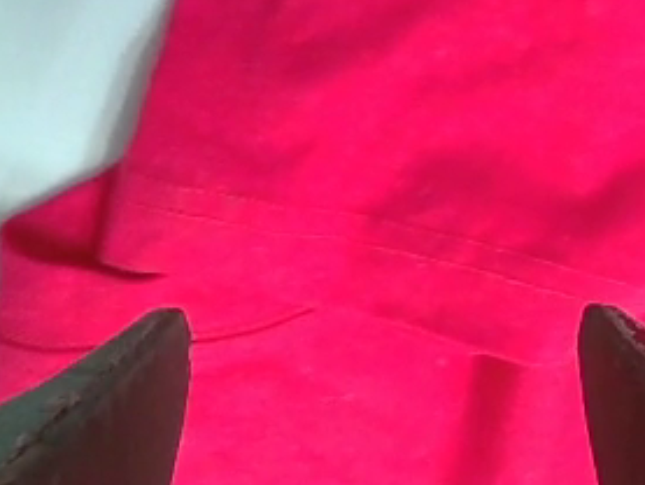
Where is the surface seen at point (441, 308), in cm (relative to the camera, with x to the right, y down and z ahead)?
(3.1, 1.7, 23.5)

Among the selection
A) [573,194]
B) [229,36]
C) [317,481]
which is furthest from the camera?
[317,481]

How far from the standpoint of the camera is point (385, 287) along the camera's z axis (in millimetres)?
232

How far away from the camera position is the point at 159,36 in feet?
0.657

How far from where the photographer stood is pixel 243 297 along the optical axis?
0.226 meters

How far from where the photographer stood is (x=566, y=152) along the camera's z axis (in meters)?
0.222

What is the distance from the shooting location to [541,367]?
247mm

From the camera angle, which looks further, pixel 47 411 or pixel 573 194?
pixel 573 194

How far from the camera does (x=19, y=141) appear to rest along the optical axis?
202 mm

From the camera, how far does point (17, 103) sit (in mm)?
199

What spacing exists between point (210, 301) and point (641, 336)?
12.6 centimetres

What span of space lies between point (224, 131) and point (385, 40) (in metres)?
0.042

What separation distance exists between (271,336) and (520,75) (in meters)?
0.090

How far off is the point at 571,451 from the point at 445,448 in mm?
40

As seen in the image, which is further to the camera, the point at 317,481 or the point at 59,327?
the point at 317,481

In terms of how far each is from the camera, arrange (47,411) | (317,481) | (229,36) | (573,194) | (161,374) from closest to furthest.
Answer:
(47,411) → (161,374) → (229,36) → (573,194) → (317,481)

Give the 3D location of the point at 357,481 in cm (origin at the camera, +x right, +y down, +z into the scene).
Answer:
(1.0, 6.7, 25.8)

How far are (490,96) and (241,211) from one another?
65mm

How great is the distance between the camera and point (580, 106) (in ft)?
0.711

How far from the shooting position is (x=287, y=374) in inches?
9.41

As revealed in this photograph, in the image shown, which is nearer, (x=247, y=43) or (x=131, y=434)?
(x=131, y=434)

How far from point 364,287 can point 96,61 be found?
3.31 inches

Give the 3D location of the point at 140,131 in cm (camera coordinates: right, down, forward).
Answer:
(-4.0, -2.5, 20.5)
